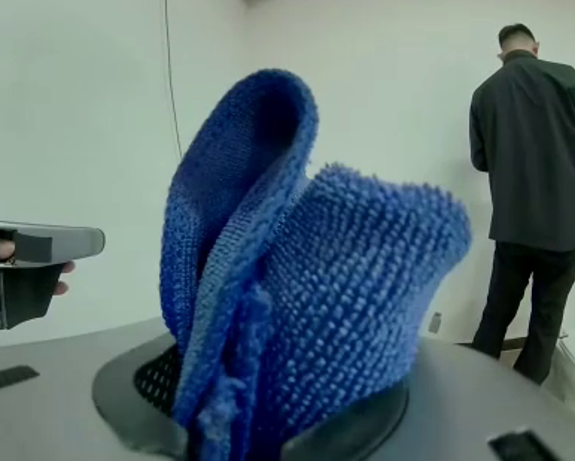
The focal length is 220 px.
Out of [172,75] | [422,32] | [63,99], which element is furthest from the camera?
[422,32]

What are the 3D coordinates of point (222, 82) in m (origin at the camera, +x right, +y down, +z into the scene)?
(-0.323, -0.762, 0.978)

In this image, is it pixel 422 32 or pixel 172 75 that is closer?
pixel 172 75

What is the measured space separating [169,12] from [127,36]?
10.71 inches

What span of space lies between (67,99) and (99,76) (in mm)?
118

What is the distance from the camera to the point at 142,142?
56.3 centimetres

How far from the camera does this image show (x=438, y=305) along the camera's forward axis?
4.082 feet

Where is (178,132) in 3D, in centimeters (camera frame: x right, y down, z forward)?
(-39.9, -35.8, 71.3)

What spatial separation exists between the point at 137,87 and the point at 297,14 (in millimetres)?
1288

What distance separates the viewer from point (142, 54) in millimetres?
490

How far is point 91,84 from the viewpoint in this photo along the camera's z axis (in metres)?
0.366

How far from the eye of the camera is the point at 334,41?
110.0cm

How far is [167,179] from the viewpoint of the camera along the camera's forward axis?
0.684m

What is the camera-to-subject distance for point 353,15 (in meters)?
1.021

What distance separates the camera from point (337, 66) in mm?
1139

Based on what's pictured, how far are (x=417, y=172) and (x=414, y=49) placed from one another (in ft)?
2.352

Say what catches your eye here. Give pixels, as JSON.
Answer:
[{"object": "cloth", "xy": [334, 276]}]

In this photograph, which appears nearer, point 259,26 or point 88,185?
point 88,185
